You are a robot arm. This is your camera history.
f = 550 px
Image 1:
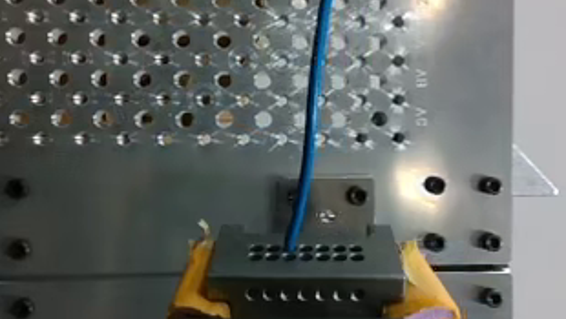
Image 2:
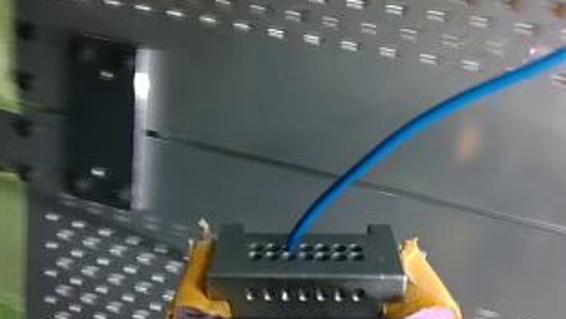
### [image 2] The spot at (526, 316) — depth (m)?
0.276 metres

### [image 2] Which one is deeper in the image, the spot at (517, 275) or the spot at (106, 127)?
The spot at (106, 127)

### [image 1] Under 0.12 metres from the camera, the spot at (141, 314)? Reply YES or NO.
NO

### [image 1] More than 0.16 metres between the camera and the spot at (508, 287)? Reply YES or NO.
YES

